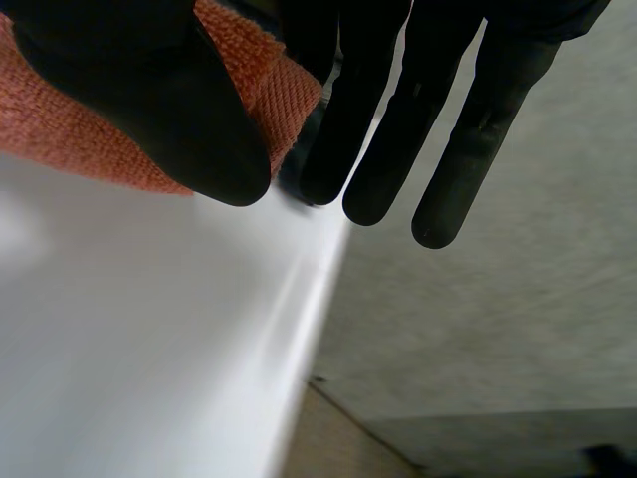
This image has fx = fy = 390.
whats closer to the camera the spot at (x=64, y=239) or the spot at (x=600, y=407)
the spot at (x=64, y=239)
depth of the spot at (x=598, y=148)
roughly 0.628m
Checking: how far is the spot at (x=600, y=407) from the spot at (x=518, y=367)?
roughly 0.230m
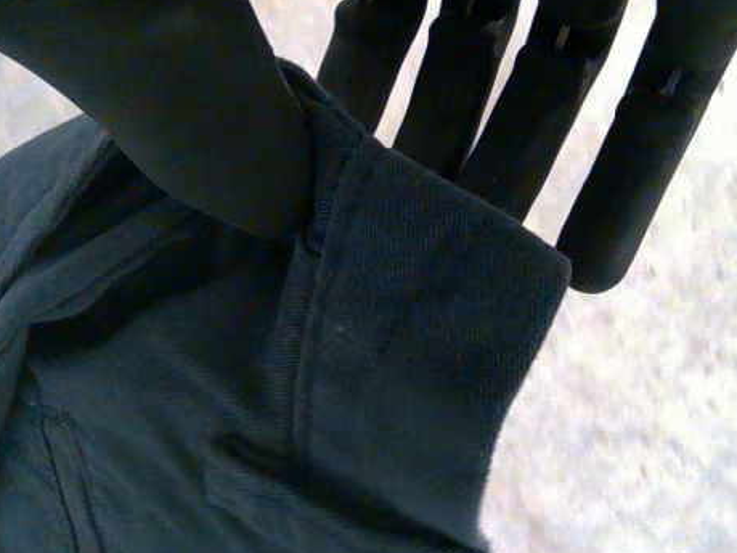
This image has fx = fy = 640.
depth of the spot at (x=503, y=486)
roughly 0.590m
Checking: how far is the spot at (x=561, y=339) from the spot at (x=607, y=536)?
roughly 0.179m
